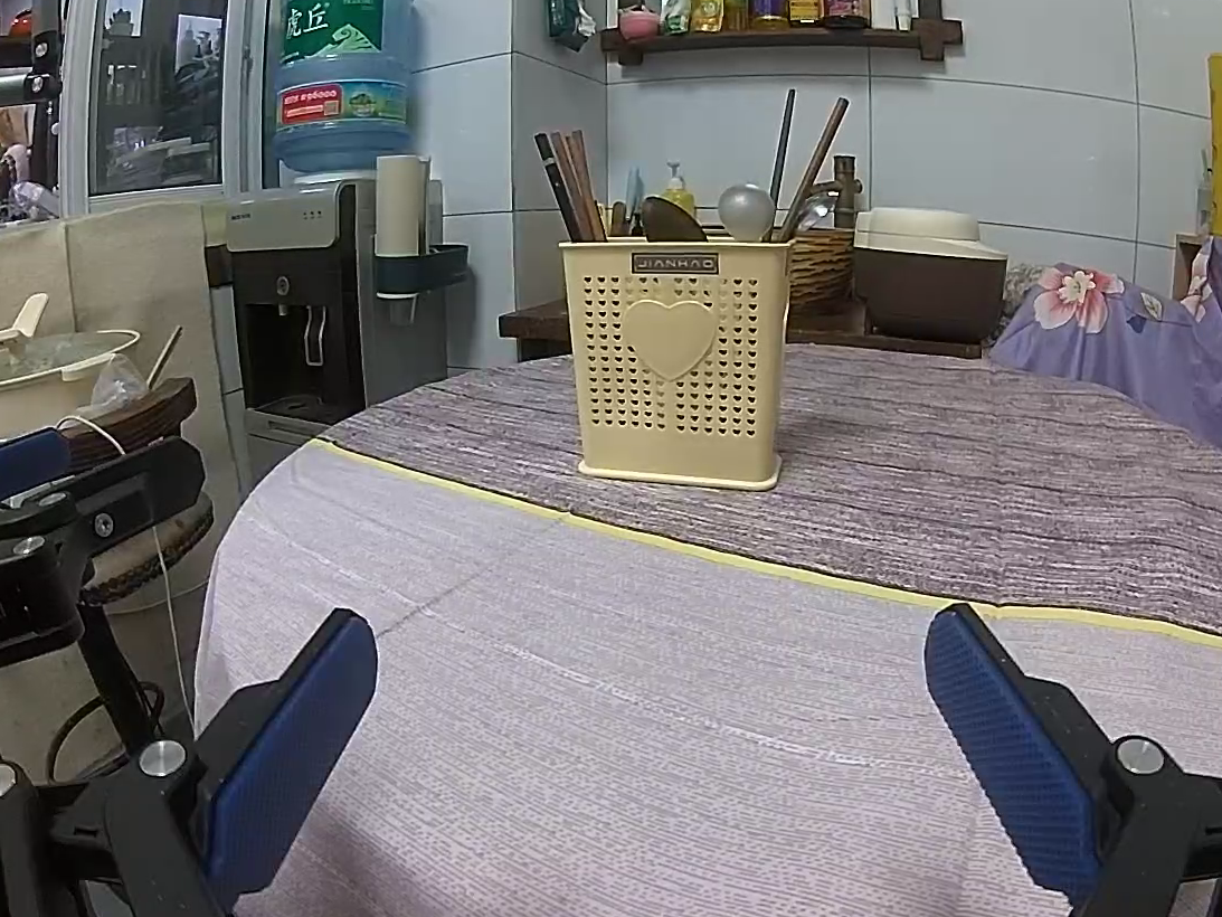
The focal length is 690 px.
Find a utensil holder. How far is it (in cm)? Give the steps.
Location: (676, 328)
Edge pixels: (575, 359), (782, 367)
Span in the image = sqrt((782 - 575)^2 + (367 - 359)^2) = 207 px
Physical span ≈ 13.1 cm
Depth = focal length * physical span / span in the image = 690 * 13.1 / 207 = 43.7 cm
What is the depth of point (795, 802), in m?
0.189
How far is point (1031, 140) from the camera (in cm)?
117.1
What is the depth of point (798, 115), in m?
1.334
